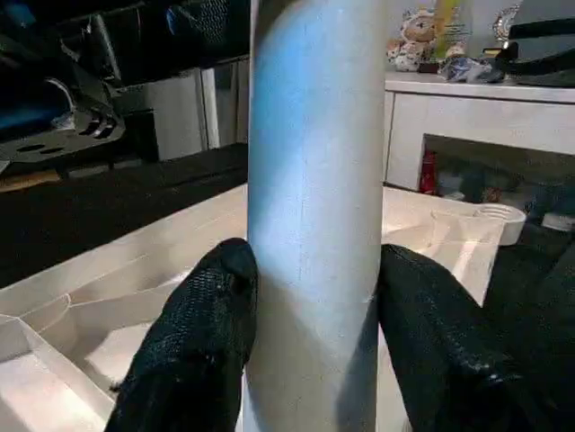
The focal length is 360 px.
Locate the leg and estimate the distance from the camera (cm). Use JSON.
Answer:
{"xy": [309, 225], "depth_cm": 9.6}

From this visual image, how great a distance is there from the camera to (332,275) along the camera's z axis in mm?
95

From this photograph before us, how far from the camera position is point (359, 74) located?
0.098 metres

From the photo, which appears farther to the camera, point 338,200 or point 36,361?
point 36,361

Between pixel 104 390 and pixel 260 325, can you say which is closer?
pixel 260 325

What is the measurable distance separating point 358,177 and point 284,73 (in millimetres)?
36

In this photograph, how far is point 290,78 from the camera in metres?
0.097

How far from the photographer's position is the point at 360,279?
9.7 centimetres

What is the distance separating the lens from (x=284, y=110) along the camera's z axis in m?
0.098

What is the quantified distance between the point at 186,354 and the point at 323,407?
0.048m

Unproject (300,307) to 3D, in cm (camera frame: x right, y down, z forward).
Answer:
(0.4, 2.3, 9.6)

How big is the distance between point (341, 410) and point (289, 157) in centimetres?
7.0

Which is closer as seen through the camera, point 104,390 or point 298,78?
point 298,78

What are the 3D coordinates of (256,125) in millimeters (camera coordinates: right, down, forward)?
(-9, -29, 105)

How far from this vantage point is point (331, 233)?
95mm

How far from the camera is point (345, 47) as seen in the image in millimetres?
96

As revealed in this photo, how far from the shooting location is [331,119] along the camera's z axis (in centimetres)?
9.6
